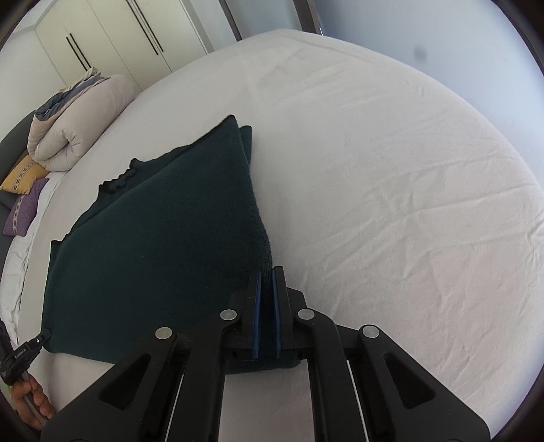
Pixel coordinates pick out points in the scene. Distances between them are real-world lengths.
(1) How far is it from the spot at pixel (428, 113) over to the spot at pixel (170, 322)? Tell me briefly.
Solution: Looks like 0.341 m.
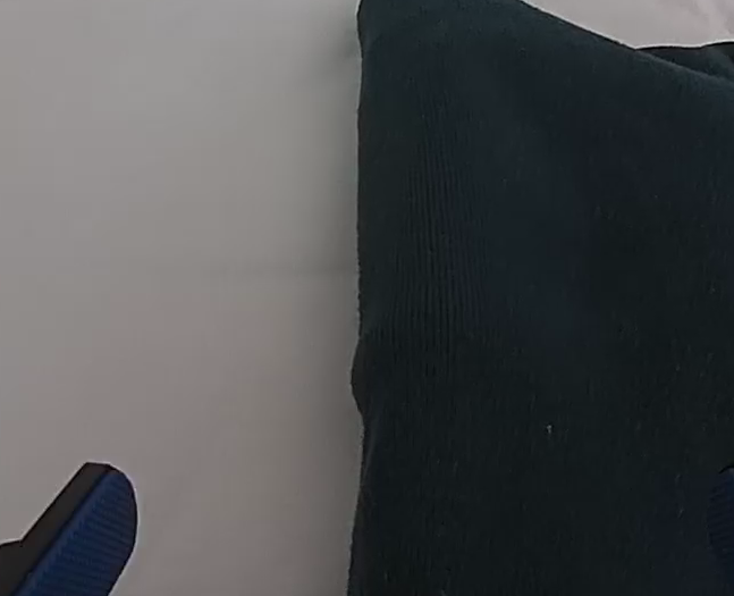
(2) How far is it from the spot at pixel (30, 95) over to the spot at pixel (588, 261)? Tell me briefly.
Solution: Looks like 0.293 m.
